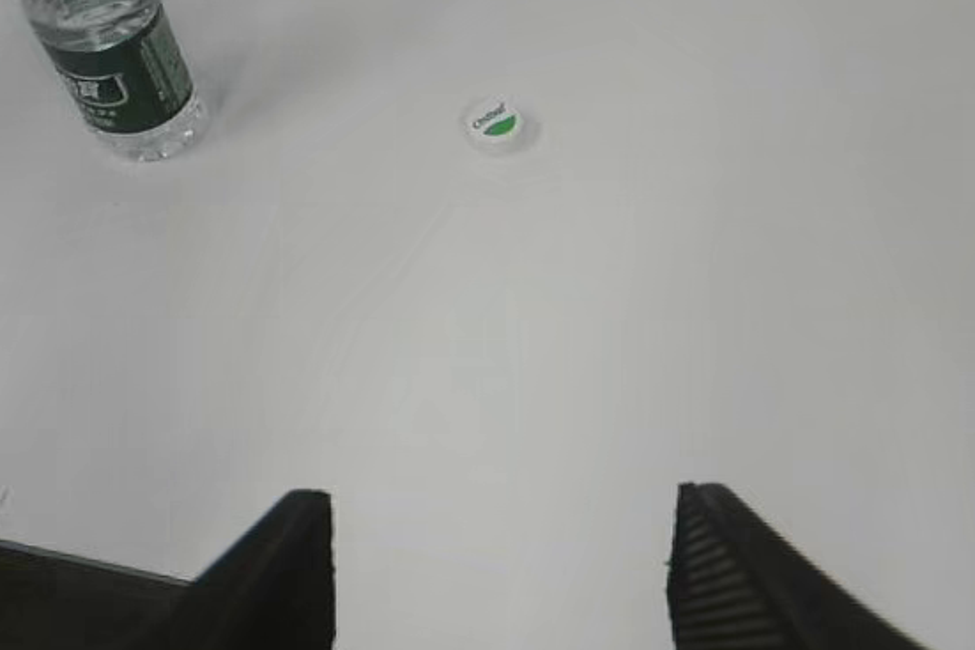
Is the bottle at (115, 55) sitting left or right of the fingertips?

Left

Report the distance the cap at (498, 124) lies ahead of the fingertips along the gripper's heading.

36.8cm

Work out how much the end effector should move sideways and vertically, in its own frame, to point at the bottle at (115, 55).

17.2cm left / 3.8cm up

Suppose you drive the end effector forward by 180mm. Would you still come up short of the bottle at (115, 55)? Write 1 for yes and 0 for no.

1

